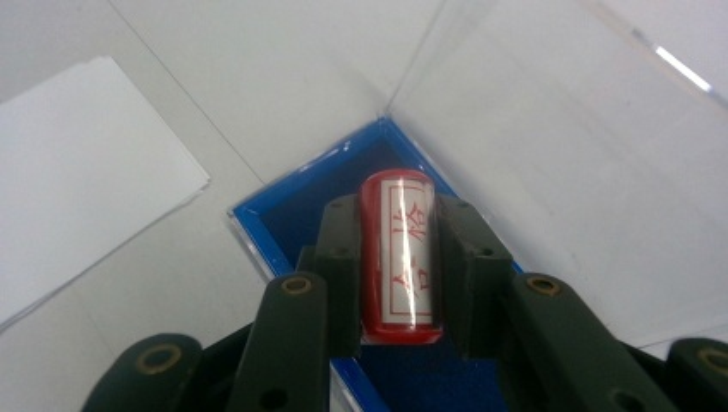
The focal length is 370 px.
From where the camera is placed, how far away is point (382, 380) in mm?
137

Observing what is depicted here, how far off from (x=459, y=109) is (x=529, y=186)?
5.4 cm

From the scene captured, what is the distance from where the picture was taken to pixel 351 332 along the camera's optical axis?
0.249 feet

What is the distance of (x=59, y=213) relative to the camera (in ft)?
0.556

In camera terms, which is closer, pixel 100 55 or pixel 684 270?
pixel 684 270

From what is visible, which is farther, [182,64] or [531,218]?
[182,64]

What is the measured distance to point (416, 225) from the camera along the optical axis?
91 millimetres

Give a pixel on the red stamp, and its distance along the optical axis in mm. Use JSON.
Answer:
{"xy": [400, 253], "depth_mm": 87}

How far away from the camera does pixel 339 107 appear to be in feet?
0.643

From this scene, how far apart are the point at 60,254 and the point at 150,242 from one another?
0.124 feet

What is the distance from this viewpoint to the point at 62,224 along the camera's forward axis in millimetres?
168

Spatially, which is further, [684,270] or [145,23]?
[145,23]

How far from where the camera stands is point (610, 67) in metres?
0.211

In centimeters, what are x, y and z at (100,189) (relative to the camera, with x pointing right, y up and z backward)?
(-12.4, 0.7, -17.5)

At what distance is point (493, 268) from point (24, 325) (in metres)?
0.187

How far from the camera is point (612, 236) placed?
0.573 feet

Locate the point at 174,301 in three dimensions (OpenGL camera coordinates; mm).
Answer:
(-81, -41, -158)

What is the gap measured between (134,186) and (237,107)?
2.47 inches
